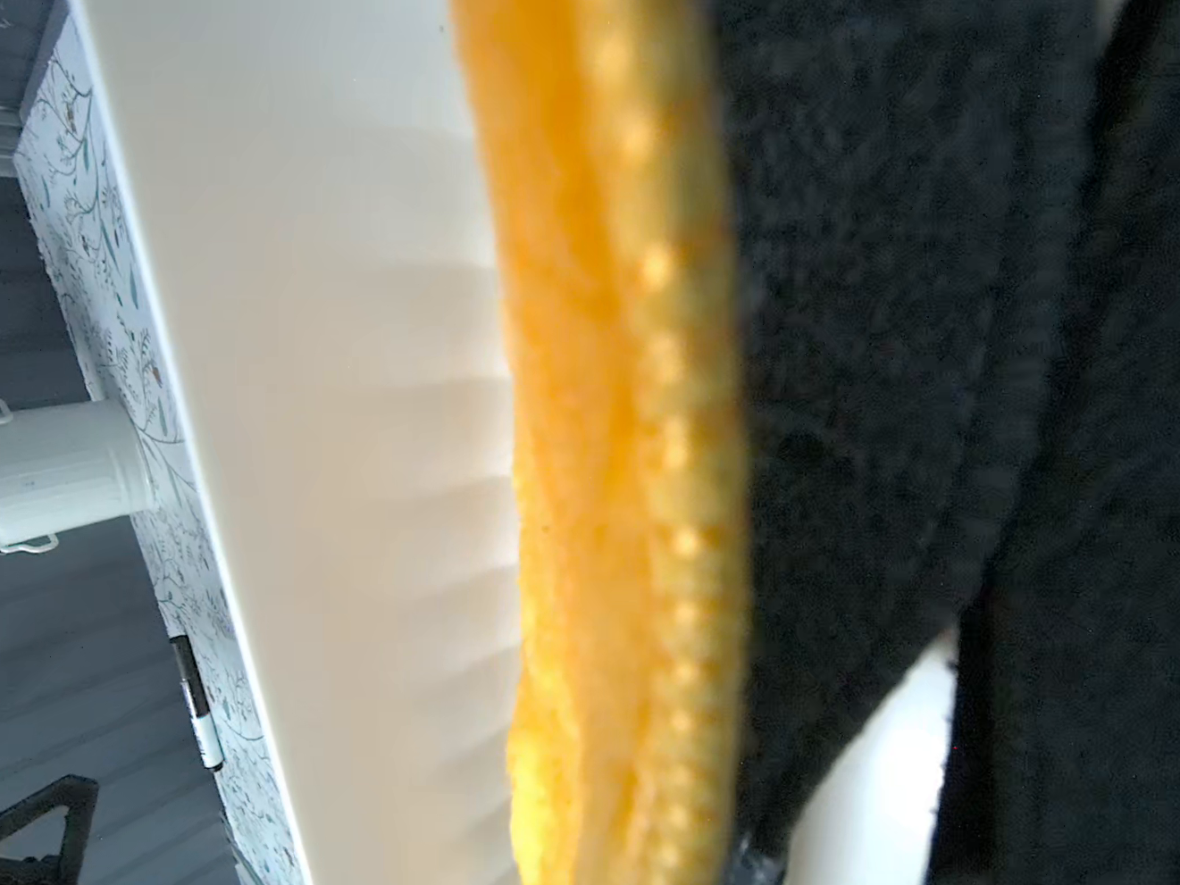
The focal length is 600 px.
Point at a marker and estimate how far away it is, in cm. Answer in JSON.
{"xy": [179, 641], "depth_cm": 57.5}
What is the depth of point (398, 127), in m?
0.109
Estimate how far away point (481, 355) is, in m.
0.133
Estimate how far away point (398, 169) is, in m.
0.112
